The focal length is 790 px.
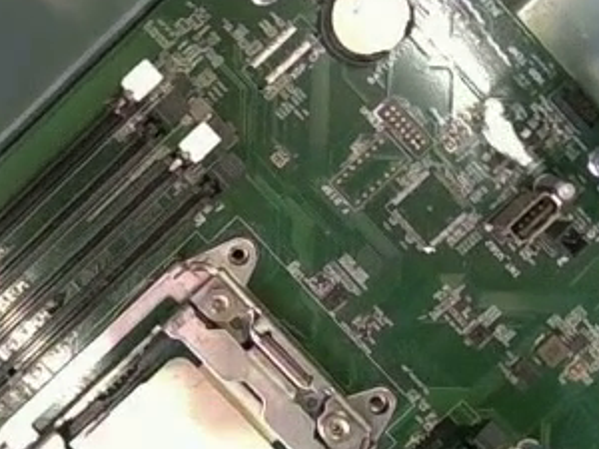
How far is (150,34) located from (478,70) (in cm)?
8.8

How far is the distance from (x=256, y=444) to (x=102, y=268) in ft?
0.205

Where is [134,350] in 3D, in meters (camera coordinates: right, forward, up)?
(-0.044, 0.208, -0.034)

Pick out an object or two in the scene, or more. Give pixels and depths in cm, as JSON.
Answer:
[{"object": "cpu", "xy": [178, 442], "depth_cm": 20.8}]

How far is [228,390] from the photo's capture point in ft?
0.689

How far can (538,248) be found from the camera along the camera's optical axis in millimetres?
227

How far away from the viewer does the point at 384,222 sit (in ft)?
0.723

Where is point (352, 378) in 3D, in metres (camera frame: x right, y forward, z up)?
(0.014, 0.223, -0.043)

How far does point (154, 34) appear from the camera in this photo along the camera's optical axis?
0.682 ft

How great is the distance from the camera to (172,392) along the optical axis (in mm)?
207

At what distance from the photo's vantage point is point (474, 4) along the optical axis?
220 millimetres

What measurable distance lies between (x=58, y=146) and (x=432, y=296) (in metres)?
0.109

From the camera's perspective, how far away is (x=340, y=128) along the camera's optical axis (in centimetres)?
21.7

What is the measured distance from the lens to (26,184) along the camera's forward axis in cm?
20.3
